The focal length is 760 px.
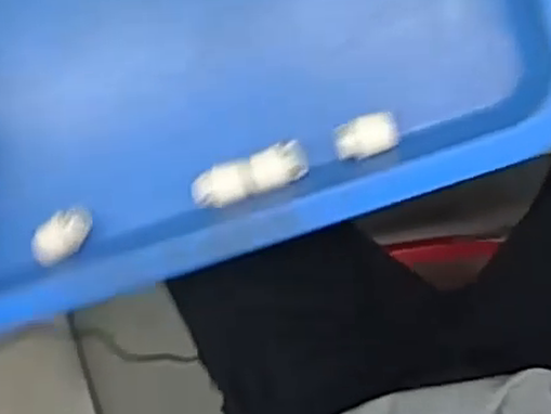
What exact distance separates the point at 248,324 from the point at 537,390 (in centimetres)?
21.7

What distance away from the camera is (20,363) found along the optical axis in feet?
3.544

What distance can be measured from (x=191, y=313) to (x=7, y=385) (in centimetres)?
54.6

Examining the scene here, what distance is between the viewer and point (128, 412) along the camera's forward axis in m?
1.170

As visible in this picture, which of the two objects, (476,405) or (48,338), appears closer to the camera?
(476,405)

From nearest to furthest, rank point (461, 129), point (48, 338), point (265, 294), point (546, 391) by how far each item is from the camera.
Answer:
1. point (461, 129)
2. point (546, 391)
3. point (265, 294)
4. point (48, 338)

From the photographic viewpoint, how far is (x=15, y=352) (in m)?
1.082

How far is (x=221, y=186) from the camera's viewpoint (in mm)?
391

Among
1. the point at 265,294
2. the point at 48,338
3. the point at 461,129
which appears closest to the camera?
the point at 461,129

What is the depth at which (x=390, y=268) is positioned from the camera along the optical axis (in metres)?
0.613

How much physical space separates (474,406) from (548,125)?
0.780ft

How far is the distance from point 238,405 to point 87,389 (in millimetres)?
609

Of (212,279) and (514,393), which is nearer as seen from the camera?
(514,393)

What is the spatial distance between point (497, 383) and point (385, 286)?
11.4 cm

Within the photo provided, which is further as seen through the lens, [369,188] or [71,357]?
[71,357]

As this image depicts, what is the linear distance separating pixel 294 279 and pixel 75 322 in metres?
0.664

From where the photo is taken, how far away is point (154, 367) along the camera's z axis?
1183 mm

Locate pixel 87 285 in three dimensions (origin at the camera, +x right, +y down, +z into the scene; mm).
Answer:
(-96, 40, 386)

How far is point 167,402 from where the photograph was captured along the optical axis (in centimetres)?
118.7

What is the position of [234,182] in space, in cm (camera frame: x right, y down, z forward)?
(-2.1, -1.3, 39.2)

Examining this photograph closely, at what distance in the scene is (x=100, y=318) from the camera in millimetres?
1167

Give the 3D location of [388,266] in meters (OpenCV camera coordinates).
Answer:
(0.090, 0.047, 0.616)

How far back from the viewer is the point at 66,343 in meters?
1.146
